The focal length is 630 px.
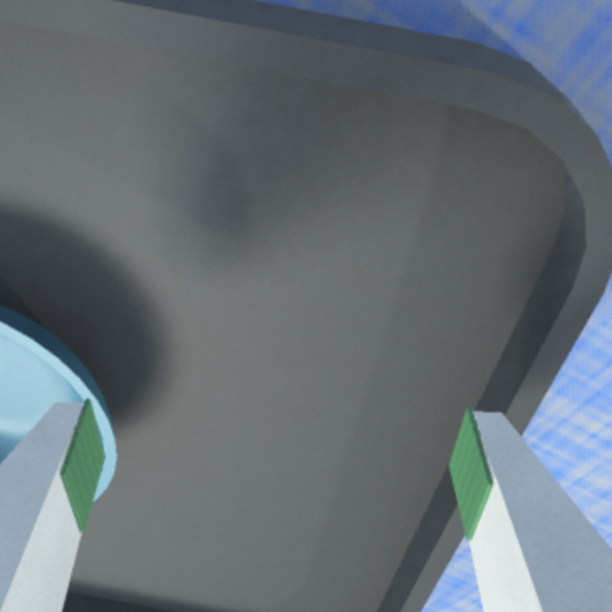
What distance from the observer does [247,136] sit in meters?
0.13

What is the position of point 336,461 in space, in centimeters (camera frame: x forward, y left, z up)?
(17.9, -0.9, -4.5)

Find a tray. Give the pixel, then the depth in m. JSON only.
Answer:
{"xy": [203, 277], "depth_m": 0.146}

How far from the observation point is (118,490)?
196mm

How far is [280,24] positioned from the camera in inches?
4.09

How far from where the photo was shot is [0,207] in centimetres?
14.0

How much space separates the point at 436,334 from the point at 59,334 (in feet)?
0.31

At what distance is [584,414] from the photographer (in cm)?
16.4

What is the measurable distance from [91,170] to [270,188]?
38 mm

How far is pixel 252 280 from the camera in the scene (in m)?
0.15

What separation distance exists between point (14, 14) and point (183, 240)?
2.14 inches

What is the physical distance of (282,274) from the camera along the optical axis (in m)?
0.14

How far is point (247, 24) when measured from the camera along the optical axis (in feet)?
0.33

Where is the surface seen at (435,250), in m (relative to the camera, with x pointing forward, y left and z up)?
(0.137, -0.028, 0.012)
